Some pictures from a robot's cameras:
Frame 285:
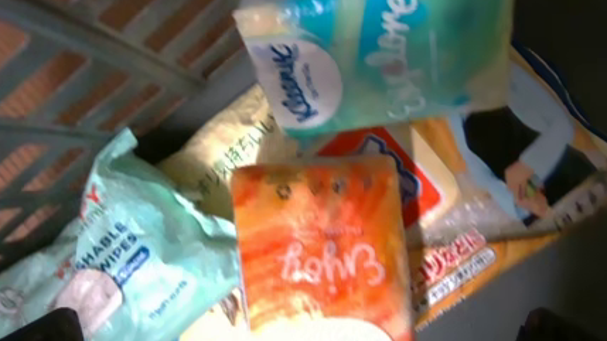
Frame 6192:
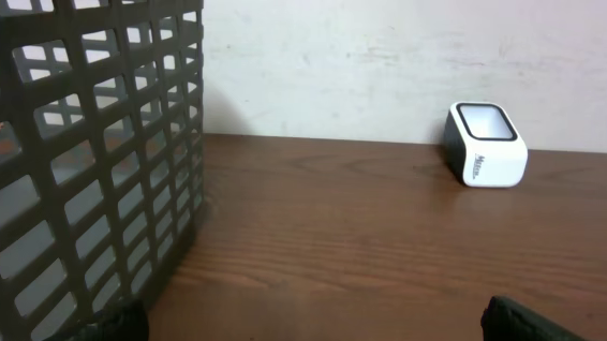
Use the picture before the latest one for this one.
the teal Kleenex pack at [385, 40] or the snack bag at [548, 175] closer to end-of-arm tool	teal Kleenex pack
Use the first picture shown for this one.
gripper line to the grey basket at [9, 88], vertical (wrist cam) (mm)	up: 43
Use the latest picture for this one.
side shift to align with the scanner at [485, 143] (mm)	right: 232
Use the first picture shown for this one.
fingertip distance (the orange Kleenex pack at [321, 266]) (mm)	49
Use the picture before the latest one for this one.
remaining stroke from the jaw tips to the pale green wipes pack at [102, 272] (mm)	63
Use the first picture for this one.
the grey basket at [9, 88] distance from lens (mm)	108
